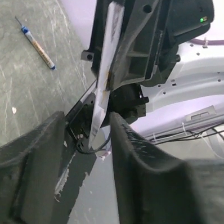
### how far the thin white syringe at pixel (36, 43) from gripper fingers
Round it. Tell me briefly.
That's about 34 cm.

